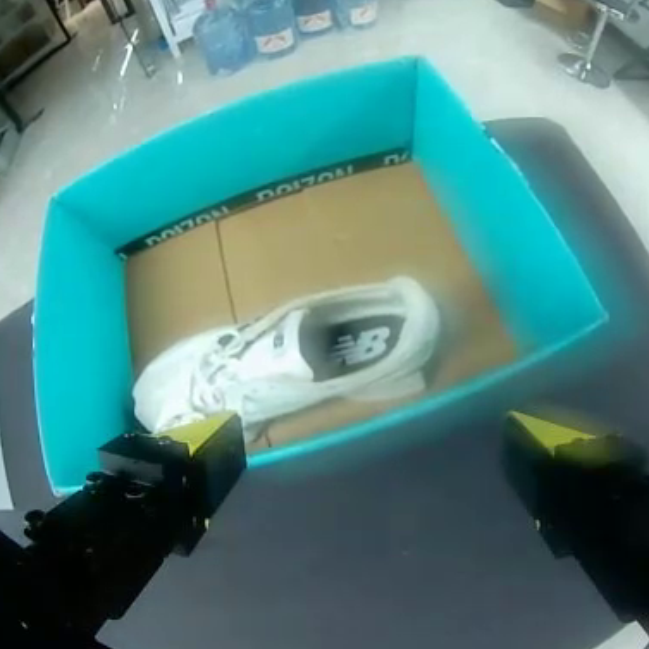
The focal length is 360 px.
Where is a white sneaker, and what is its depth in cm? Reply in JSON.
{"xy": [360, 343], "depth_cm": 29.5}
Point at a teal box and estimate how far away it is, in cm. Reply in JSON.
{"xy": [329, 119], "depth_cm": 33.4}
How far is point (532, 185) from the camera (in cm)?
42.5
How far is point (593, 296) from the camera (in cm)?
20.1
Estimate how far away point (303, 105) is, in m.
0.308
